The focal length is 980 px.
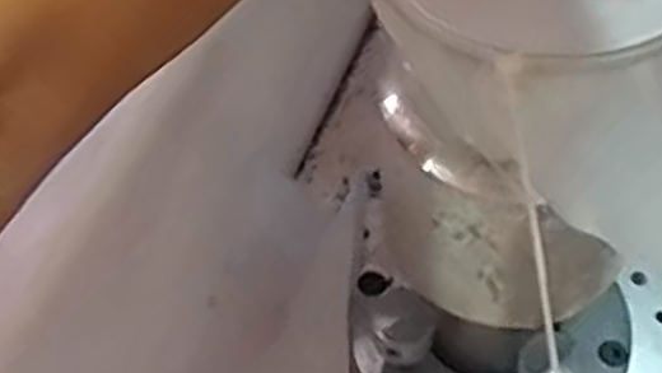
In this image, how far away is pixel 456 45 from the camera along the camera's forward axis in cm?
28.3

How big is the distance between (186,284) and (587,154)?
296 millimetres

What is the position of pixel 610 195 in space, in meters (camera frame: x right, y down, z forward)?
(0.079, 0.002, 0.274)

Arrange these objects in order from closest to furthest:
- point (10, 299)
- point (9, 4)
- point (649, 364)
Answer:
point (9, 4) < point (10, 299) < point (649, 364)

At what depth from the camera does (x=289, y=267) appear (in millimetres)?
566

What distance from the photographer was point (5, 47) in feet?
0.843

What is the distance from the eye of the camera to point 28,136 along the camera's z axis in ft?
0.886

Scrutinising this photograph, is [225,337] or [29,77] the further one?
[225,337]

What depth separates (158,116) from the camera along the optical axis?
0.408 meters

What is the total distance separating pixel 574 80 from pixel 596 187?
0.103ft

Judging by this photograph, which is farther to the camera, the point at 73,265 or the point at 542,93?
the point at 73,265

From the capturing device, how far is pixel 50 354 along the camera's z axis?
0.375m

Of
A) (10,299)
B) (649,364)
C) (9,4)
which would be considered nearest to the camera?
(9,4)

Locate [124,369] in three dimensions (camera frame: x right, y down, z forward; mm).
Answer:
(-101, 90, 496)

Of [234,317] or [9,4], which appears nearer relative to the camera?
[9,4]

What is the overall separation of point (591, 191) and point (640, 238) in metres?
0.019

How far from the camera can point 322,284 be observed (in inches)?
22.67

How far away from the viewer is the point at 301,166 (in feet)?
2.041

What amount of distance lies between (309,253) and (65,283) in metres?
0.222

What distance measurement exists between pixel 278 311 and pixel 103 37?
12.23 inches

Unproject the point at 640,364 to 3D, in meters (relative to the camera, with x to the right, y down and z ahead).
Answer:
(0.167, 0.095, 0.526)

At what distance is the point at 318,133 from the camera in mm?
636

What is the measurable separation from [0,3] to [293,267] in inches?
13.09
